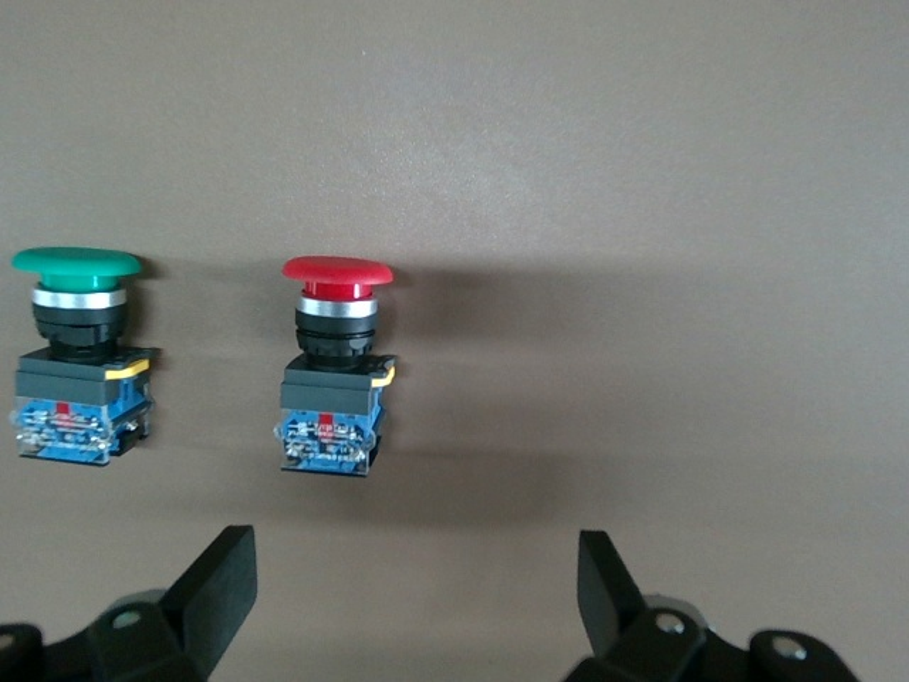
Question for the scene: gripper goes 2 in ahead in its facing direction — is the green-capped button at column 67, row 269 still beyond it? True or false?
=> false
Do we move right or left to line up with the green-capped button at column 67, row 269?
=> left
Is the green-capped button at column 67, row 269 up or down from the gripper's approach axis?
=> up
